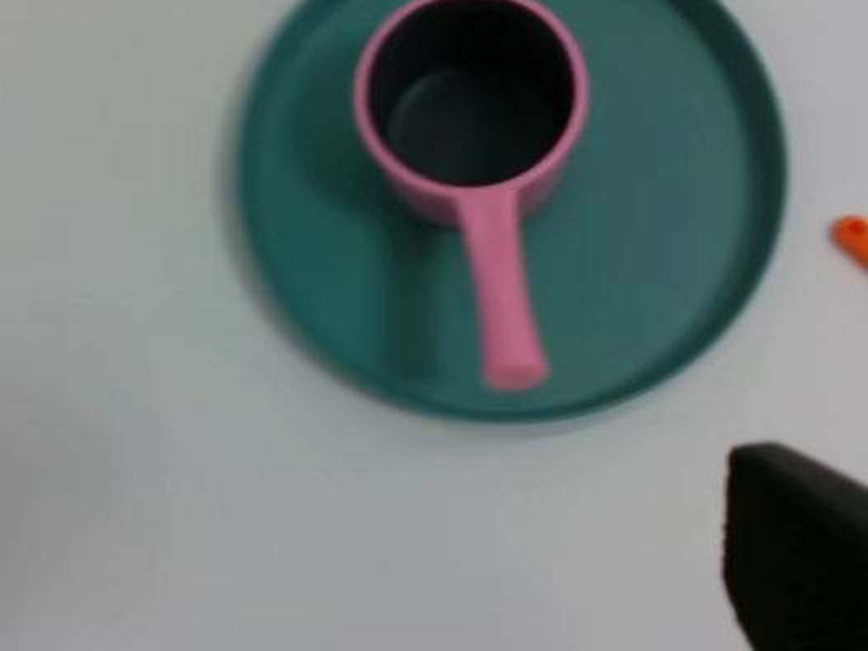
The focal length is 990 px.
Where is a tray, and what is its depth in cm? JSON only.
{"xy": [671, 192], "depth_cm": 42.1}
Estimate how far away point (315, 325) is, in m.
0.427
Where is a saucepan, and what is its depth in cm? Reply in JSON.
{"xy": [475, 110], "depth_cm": 44.5}
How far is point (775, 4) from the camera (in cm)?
44.0
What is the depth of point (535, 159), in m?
0.434
